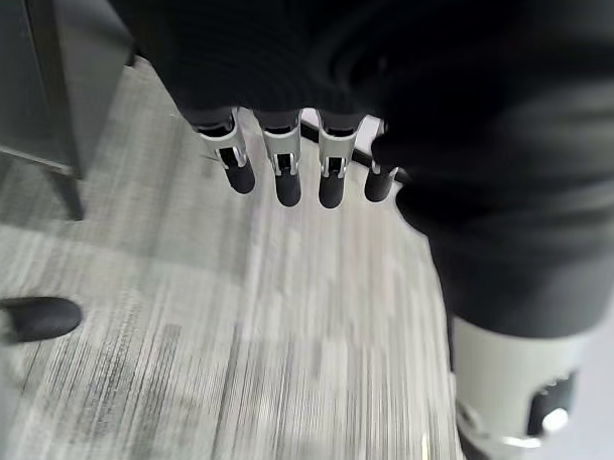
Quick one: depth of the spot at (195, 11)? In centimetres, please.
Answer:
6.6 centimetres.
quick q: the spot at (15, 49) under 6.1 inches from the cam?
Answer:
No.
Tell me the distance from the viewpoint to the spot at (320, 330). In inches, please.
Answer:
27.9 inches.
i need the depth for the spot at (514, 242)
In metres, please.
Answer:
0.065 metres.
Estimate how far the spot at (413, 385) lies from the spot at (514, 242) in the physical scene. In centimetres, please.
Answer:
87.3 centimetres.
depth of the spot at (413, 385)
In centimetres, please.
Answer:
79.9 centimetres.
